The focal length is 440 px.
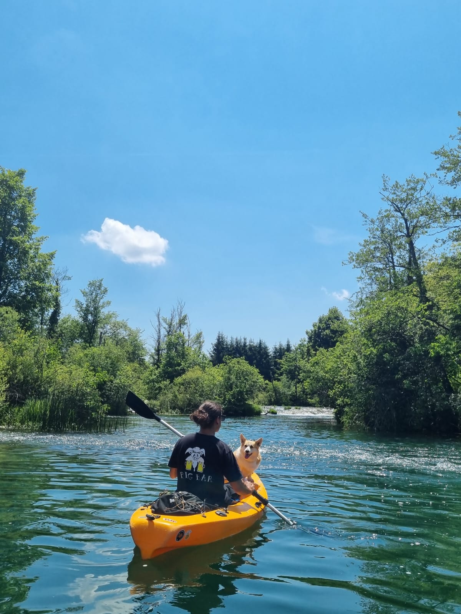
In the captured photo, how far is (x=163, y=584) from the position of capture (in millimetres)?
3520

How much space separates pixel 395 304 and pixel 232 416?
18068 millimetres

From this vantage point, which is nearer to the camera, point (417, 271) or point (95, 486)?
point (95, 486)

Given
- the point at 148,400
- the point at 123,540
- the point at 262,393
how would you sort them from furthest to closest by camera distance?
the point at 262,393 > the point at 148,400 > the point at 123,540

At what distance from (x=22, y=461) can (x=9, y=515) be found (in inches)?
172

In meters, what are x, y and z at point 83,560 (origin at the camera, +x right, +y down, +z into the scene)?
(-1.29, 2.24, 3.92)

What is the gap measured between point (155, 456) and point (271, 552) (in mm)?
7349

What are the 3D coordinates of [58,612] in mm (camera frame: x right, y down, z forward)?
(-1135, 2016, 2928)

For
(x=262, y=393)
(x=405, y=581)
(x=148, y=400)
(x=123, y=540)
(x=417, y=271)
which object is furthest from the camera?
(x=262, y=393)

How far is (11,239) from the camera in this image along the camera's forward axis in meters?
30.8

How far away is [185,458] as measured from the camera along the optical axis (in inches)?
191

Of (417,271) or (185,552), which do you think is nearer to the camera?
(185,552)

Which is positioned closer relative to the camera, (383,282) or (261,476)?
(261,476)

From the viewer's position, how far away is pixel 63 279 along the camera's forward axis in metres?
42.9

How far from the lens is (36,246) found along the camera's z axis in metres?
33.3

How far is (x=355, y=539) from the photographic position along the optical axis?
16.2ft

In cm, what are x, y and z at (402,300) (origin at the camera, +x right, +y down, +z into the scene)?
(831, -31, 2153)

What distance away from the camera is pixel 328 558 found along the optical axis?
4293mm

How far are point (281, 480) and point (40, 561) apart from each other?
5.57 m

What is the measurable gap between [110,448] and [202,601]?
9.95 m

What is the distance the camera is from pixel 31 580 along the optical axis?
3422mm

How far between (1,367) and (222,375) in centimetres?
2400

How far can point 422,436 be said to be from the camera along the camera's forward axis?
18688 millimetres
